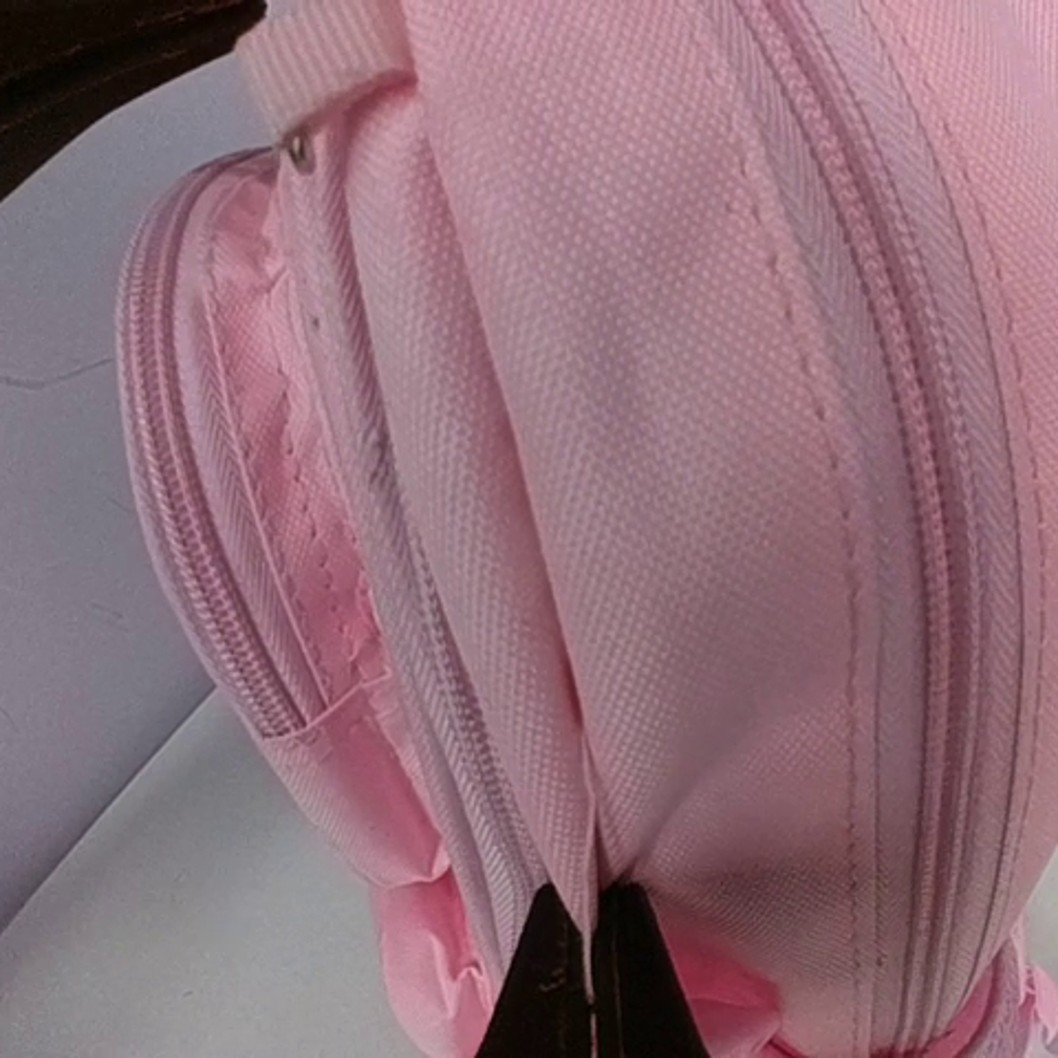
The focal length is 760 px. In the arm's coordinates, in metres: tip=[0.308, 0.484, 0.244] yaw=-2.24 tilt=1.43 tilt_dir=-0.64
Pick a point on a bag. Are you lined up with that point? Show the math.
Bag: at (651, 413)
Spot straight below the gripper: (625, 910)
Gap right in the picture ≈ 0.016 m
Gap up in the picture ≈ 0.007 m
Picture right, in the arm's axes = (cos(yaw), sin(yaw)) = (cos(-2.24), sin(-2.24)) = (-0.620, -0.784)
Picture up, in the arm's axes = (-sin(yaw), cos(yaw)) = (0.784, -0.620)
Move = gap right * picture right + gap up * picture up = 0.016 * (-0.620, -0.784) + 0.007 * (0.784, -0.620) = (-0.004, -0.017) m
Goal = tip + move = (0.308, 0.484) + (-0.004, -0.017) = (0.304, 0.467) m
Length of the move = sqrt((-0.004)^2 + (-0.017)^2) = 0.017 m
Lined up (within 0.02 m)? 0.017 < 0.02, so yes
